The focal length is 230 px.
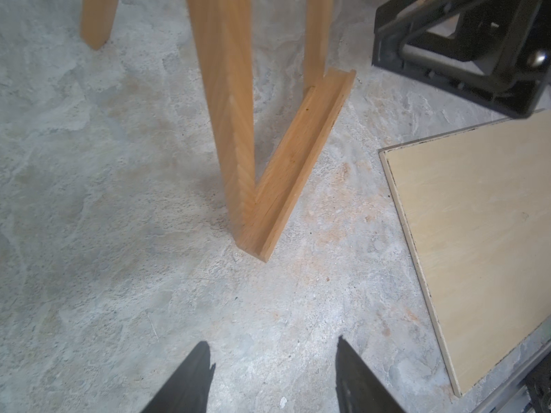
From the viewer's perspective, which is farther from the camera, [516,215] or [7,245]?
[516,215]

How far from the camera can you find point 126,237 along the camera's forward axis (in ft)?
0.62

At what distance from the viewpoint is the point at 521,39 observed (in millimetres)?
124

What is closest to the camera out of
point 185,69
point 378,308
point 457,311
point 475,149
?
point 185,69

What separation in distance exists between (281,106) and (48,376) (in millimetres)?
290

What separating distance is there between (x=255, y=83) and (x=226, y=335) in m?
0.24

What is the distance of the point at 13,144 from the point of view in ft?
0.57

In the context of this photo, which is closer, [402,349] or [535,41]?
[535,41]

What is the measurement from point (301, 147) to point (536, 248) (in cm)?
44.6

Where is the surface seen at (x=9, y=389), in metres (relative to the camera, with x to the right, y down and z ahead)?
(-0.180, 0.116, 0.149)

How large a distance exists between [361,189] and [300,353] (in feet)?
0.59

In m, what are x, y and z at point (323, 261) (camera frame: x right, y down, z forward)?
(0.051, 0.055, 0.245)

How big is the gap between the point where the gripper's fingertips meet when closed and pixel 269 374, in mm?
145

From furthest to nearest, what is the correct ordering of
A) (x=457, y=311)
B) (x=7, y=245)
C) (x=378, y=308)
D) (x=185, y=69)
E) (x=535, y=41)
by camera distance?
(x=457, y=311) → (x=378, y=308) → (x=185, y=69) → (x=7, y=245) → (x=535, y=41)

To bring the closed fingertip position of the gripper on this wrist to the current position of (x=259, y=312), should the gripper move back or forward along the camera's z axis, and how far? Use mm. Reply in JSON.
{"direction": "forward", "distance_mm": 120}

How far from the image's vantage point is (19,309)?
15.9cm

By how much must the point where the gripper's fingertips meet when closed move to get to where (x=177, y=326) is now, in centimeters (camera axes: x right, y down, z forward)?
(-8.1, 3.9, 9.6)

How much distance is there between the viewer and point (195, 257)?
0.20 meters

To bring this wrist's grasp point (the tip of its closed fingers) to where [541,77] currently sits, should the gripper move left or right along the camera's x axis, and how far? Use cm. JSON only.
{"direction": "right", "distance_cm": 14.0}

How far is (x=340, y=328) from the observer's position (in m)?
0.24

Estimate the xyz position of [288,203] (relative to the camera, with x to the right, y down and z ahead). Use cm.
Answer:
(1.1, -0.2, 19.4)

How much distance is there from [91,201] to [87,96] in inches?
3.33

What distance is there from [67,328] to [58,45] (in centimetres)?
21.3

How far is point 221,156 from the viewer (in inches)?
5.11

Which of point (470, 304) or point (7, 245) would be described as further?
point (470, 304)

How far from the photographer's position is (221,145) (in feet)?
0.41

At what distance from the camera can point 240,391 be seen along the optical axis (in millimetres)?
196
